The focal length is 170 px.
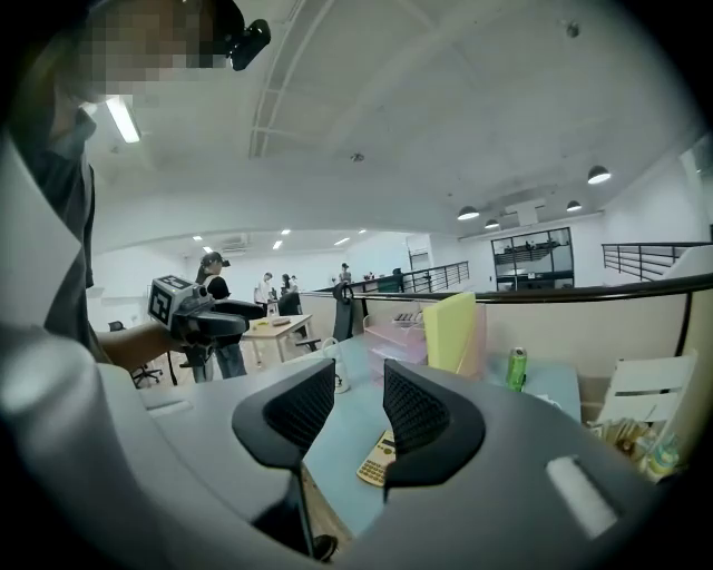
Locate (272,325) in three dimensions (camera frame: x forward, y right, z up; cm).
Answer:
(190.3, -105.0, -56.0)

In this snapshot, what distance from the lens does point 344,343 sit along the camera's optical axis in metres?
1.147

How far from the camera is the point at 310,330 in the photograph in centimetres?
224.4

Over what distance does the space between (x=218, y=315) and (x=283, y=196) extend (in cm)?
301.5

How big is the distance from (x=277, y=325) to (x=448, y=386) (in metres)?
2.124

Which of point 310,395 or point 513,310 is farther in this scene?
point 513,310

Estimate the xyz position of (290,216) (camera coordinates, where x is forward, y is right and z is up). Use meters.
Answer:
(2.741, -1.190, 1.118)

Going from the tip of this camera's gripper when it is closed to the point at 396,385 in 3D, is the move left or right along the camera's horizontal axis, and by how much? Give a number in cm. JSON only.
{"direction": "right", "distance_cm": 3.1}

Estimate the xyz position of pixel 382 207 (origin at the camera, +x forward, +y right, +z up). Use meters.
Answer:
(3.727, 0.574, 1.692)

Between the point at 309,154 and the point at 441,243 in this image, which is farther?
the point at 441,243

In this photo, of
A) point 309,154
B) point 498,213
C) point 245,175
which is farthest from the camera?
point 498,213

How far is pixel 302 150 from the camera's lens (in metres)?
2.451

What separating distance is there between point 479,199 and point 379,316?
5888 millimetres

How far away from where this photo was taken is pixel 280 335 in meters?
1.549

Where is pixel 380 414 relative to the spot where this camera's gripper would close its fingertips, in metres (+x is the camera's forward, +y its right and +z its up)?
(0.360, 0.081, -0.391)

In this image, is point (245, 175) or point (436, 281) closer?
point (245, 175)

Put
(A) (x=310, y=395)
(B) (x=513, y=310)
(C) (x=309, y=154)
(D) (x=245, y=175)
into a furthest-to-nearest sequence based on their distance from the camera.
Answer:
(C) (x=309, y=154) > (D) (x=245, y=175) > (B) (x=513, y=310) > (A) (x=310, y=395)

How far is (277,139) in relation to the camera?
2062mm

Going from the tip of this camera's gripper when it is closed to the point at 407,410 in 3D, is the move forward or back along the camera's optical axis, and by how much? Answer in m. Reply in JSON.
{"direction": "back", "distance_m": 0.026}

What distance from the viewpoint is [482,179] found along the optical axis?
354.4 cm

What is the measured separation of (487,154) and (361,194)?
9.906ft

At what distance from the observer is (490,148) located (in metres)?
2.450

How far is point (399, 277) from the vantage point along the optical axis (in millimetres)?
4071

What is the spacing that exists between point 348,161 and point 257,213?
202.9 cm

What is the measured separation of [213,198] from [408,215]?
4.235 m

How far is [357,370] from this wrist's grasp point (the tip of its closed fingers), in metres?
0.774

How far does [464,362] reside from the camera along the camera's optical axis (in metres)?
0.478
